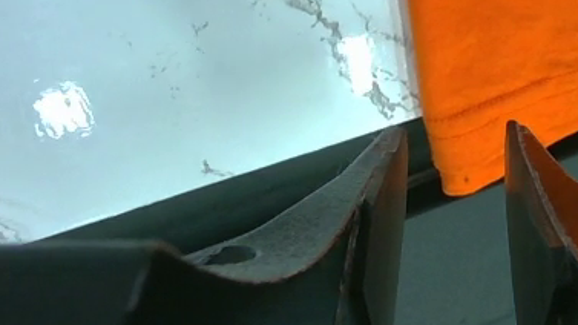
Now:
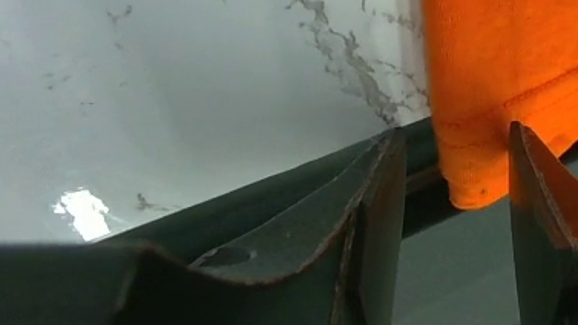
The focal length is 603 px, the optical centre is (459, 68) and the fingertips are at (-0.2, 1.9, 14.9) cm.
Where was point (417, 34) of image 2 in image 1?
[408, 49]
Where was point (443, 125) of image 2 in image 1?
[430, 121]
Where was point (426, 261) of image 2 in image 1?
[425, 243]
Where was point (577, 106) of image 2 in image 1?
[544, 113]
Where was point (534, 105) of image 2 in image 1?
[504, 108]
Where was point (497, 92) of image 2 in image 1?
[472, 96]
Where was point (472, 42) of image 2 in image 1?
[449, 55]
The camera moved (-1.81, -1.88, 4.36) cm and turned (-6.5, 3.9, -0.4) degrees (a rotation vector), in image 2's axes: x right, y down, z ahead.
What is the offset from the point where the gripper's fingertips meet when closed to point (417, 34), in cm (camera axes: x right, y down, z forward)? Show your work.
Match in image 1: (408, 49)
Lens distortion: small
Without the rotation = (408, 49) rotated by (6.5, -3.9, 0.4) degrees = (366, -21)
Disparity in y = -21 − 34 = -55 px
Pixels from centre = -21 − 68 = -89 px
Depth = (focal length × move down − pixels from centre × move ahead) / disparity = (603 × (-1.88) − (-89) × 4.36) / (-55) = (-1133.64 − (-388.04)) / (-55) = -745.6 / (-55) = 13.6 cm
Right of the camera = (x − centre x) × depth / focal length = (417 − 459) × 13.6 / 603 = -0.9 cm
Down from the camera = (y − centre y) × depth / focal length = (34 − 68) × 13.6 / 603 = -0.8 cm
From the fingertips = (right, down, depth) − fingertips = (-0.9, -0.8, 13.6) − (-0.2, 1.9, 14.9) = (-0.7, -2.7, -1.3) cm
Between the fingers? no
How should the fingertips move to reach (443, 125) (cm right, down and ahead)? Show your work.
Match in image 1: (430, 121)
Lens distortion: small
Without the rotation = (430, 121) rotated by (6.5, -3.9, 0.4) degrees = (389, 52)
Disparity in y = 52 − 125 = -73 px
Pixels from centre = 52 − 68 = -16 px
Depth = (focal length × move down − pixels from centre × move ahead) / disparity = (603 × (-1.88) − (-16) × 4.36) / (-73) = (-1133.64 − (-69.76)) / (-73) = -1063.88 / (-73) = 14.6 cm
Right of the camera = (x − centre x) × depth / focal length = (443 − 459) × 14.6 / 603 = -0.4 cm
Down from the camera = (y − centre y) × depth / focal length = (125 − 68) × 14.6 / 603 = 1.4 cm
From the fingertips = (right, down, depth) − fingertips = (-0.4, 1.4, 14.6) − (-0.2, 1.9, 14.9) = (-0.2, -0.5, -0.3) cm
Between the fingers? yes
